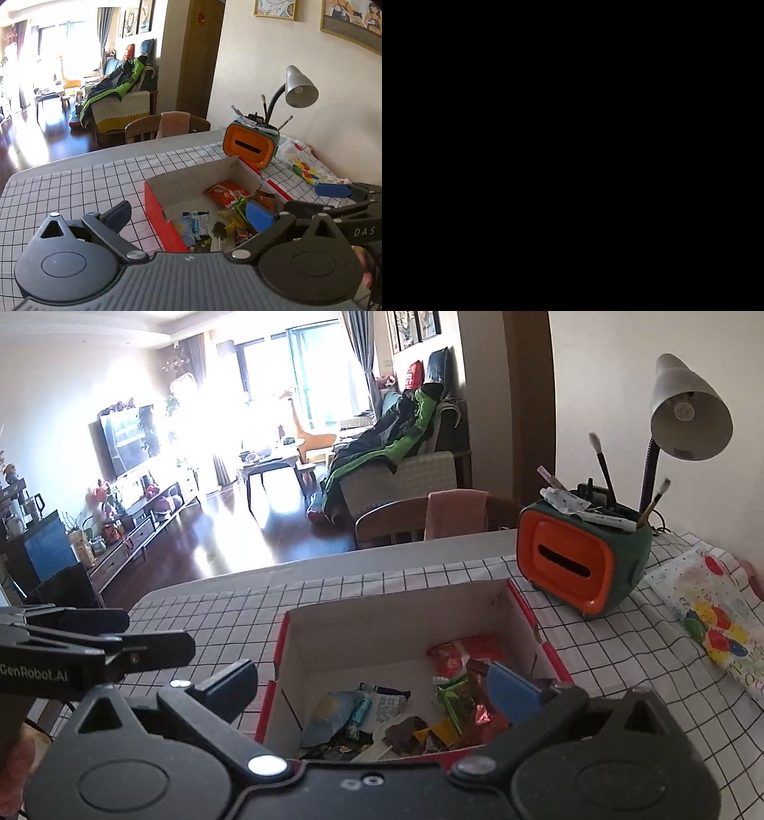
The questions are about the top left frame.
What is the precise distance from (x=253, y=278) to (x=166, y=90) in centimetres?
234.4

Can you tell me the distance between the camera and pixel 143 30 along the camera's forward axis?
206.7cm

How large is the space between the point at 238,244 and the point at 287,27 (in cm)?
104.0

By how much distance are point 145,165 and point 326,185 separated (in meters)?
0.51

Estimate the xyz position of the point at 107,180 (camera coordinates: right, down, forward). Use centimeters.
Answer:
(-24.5, 6.2, 49.2)

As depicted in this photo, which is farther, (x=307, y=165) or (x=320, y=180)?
(x=307, y=165)

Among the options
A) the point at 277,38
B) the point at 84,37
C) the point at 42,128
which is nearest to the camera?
the point at 277,38

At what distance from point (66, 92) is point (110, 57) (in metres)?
1.40

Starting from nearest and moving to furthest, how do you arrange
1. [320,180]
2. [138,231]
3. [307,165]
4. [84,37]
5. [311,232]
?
1. [311,232]
2. [138,231]
3. [320,180]
4. [307,165]
5. [84,37]

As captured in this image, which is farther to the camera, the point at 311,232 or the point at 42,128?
the point at 42,128

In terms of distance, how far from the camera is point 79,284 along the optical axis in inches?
1.48

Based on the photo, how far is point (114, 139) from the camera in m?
2.01

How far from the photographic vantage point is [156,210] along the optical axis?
1.080 ft

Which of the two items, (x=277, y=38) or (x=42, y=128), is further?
(x=42, y=128)

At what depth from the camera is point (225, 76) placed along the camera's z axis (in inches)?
45.62

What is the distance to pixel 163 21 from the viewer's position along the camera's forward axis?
162.5cm

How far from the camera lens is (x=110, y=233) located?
7.3 cm

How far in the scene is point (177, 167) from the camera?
59.3cm

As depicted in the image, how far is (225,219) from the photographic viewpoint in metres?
0.43

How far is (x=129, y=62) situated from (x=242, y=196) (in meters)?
2.14

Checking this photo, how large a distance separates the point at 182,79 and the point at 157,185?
2163 millimetres

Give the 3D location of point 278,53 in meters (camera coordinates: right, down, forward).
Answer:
(0.492, -0.589, 0.774)

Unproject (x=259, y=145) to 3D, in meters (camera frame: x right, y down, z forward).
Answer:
(0.235, -0.049, 0.573)
